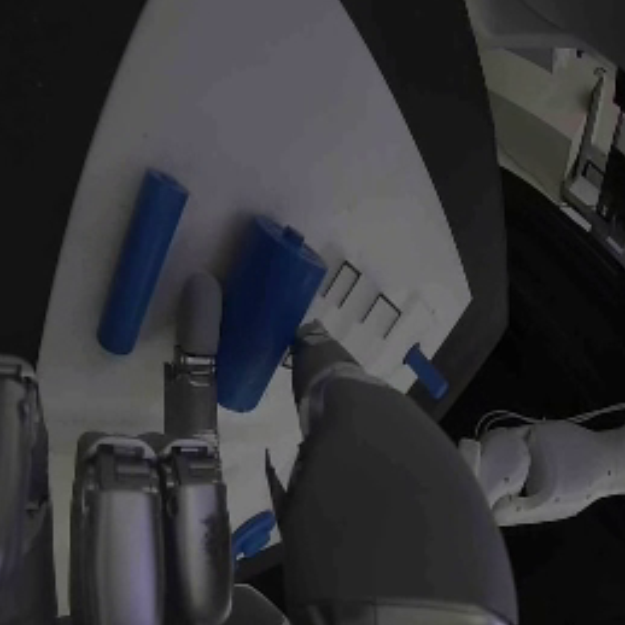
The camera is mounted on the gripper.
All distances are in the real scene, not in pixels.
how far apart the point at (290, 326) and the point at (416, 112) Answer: 11.6 centimeters
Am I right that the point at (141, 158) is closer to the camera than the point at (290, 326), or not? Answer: yes
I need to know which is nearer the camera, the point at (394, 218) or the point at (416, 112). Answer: the point at (416, 112)
